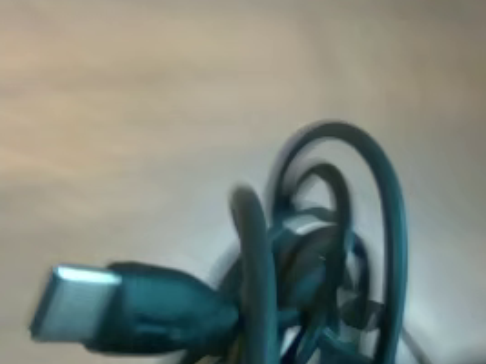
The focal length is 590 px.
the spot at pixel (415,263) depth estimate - 43.5 cm
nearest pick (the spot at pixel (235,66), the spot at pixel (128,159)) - The spot at pixel (128,159)
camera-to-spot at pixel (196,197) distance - 36.0 cm
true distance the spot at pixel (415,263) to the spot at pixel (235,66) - 19.4 cm
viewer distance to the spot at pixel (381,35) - 50.3 cm
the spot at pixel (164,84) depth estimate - 37.7 cm
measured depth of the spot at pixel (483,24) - 59.0 cm
